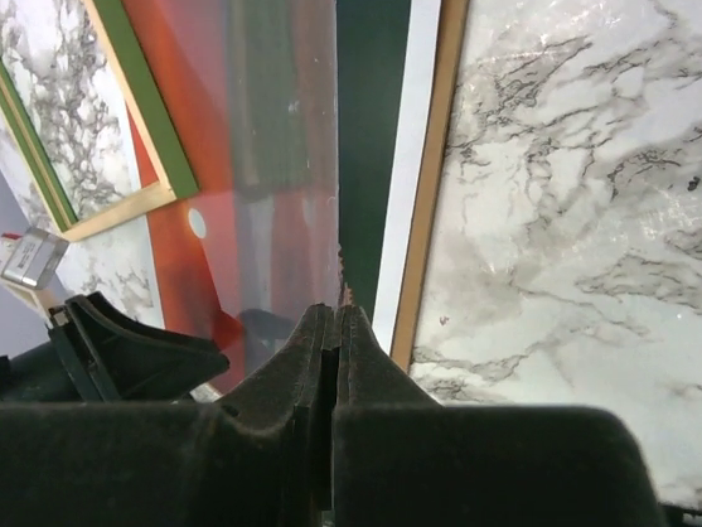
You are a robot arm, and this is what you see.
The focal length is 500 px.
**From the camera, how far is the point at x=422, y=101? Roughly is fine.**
0.23 m

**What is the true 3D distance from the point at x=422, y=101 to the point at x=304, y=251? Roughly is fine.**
0.14 m

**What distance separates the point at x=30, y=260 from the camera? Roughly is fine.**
0.35 m

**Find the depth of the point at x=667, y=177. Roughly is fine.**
0.18 m

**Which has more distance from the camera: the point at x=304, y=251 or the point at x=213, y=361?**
the point at x=213, y=361

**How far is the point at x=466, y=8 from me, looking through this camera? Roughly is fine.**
0.20 m

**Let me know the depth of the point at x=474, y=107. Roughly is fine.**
0.21 m

